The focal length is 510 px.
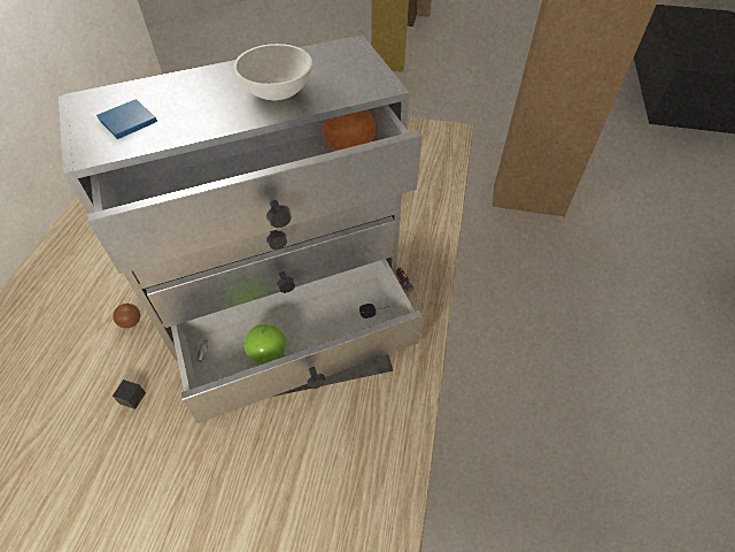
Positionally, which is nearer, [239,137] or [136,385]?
[239,137]

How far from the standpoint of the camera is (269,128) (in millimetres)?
582

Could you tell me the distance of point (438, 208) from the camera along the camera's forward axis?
3.480 feet

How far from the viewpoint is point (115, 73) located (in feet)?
3.75

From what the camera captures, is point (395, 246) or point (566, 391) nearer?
point (395, 246)

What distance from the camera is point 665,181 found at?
2.23 m

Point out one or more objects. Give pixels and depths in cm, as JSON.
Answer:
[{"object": "block", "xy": [129, 395], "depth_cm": 77.0}, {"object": "ball", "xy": [126, 315], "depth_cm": 84.9}, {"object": "tile", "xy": [126, 119], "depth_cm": 57.5}, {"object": "bowl", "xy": [273, 70], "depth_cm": 63.3}]

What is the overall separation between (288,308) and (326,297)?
70 mm

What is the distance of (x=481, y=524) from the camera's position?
1.37 m

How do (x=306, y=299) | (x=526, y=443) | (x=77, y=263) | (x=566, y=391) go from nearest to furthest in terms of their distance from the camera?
(x=306, y=299)
(x=77, y=263)
(x=526, y=443)
(x=566, y=391)

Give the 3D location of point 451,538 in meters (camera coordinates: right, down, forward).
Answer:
(0.224, 0.697, 1.349)

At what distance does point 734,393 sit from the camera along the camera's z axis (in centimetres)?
160.7

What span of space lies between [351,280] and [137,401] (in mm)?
397

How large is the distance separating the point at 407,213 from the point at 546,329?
93.6 centimetres

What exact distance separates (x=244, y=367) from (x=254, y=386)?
8.1 centimetres

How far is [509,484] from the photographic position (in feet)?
4.71

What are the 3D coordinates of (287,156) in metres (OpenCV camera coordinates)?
(-0.108, -0.161, 0.690)

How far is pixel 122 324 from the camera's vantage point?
0.85 meters
